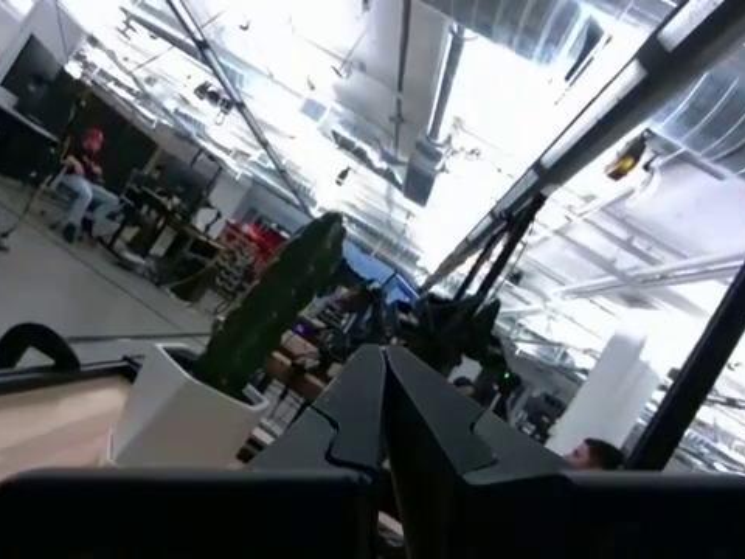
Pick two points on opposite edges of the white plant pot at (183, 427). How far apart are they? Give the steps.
Actual size: about 12.8 cm
Opposite edges: (129, 397), (239, 447)
Size in the image = sqrt((239 - 129)^2 + (447 - 397)^2) = 121 px
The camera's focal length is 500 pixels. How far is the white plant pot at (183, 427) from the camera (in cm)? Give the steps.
Distance from the camera = focal length * actual size / size in the image = 500 * 12.8 / 121 = 52.9 cm
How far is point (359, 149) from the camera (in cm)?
543.6
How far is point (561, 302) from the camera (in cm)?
512.3
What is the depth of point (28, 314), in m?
3.274
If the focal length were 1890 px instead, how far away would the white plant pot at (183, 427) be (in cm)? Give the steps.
Distance from the camera = focal length * actual size / size in the image = 1890 * 12.8 / 121 = 199.9 cm
